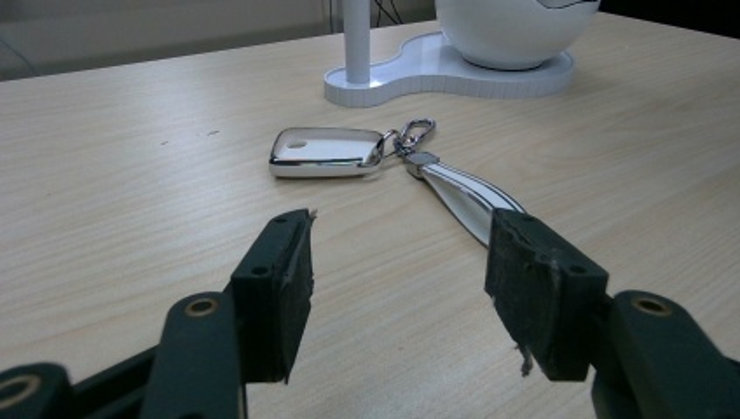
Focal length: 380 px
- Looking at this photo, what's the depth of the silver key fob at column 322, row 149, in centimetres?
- 22.6 cm.
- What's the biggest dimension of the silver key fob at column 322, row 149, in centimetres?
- 6.6 cm.
